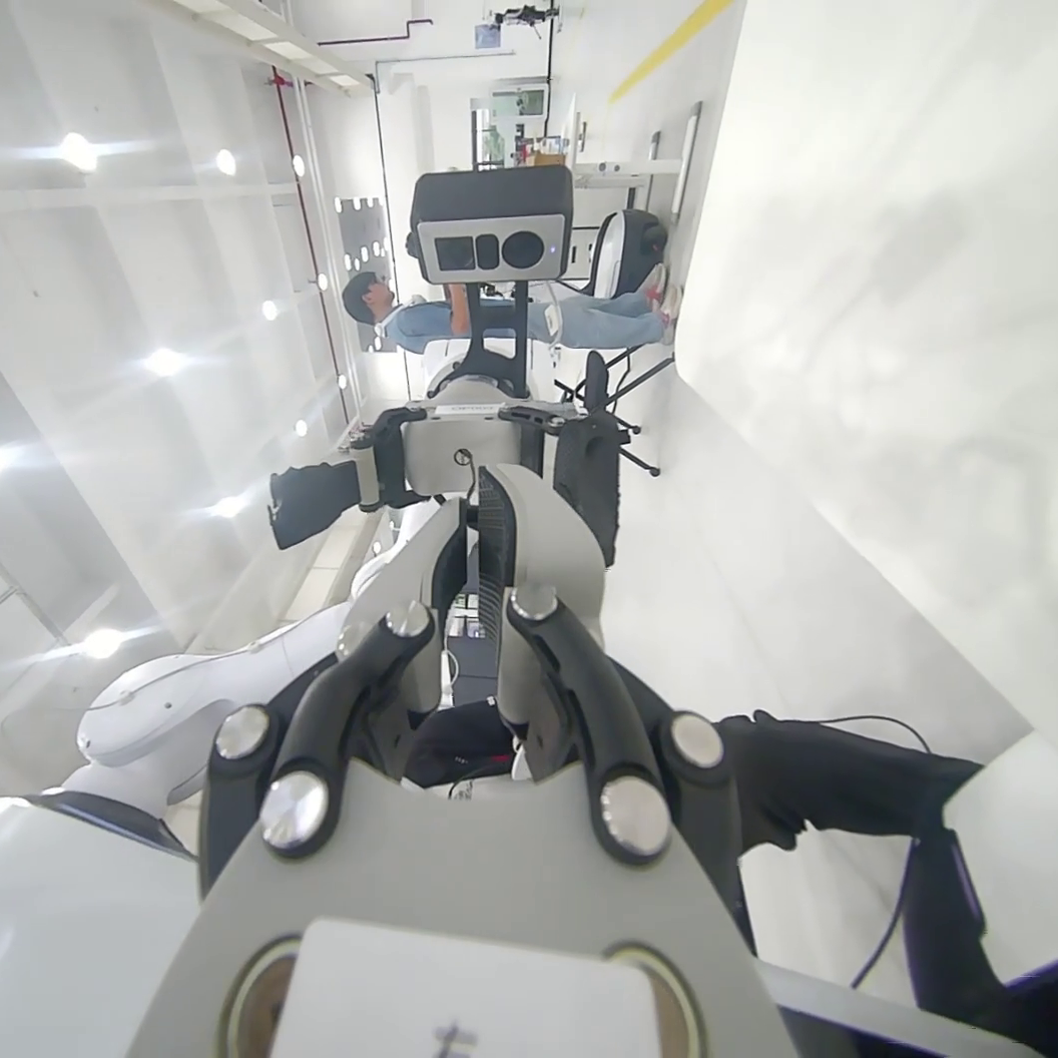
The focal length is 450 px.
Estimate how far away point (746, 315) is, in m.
0.323
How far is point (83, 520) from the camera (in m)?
3.507
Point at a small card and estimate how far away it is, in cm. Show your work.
Location: (371, 990)
Opposite edges: (290, 988), (650, 988)
Size in pixels = 650 − 290 = 360 px
Actual size ≈ 3.5 cm
Distance from the camera = focal length × actual size / size in pixels = 450 × 3.5 / 360 = 4.4 cm
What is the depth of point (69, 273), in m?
3.399
